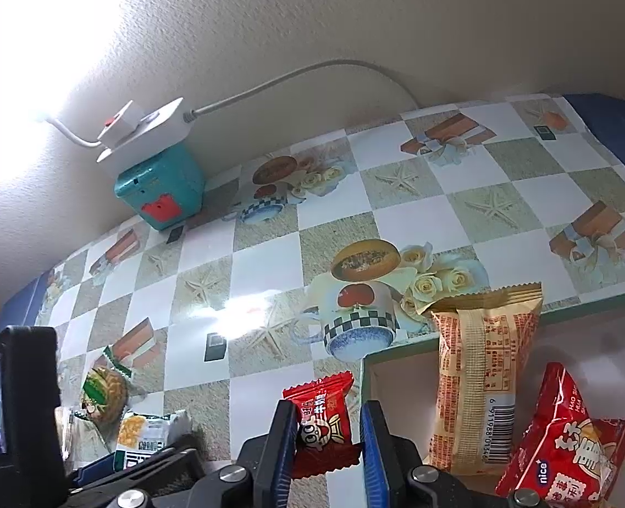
- tan packet visible: Yes
- can see the small red candy packet: Yes
- depth of the teal-rimmed tray located at <565, 313>: 16cm
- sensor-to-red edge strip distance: Red edge strip not visible
- depth at the spot at pixel <435, 379>: 18cm
- Euclidean distance the spot at pixel <44, 433> to the spot at pixel <255, 339>: 17cm
- depth at the white power strip: 30cm
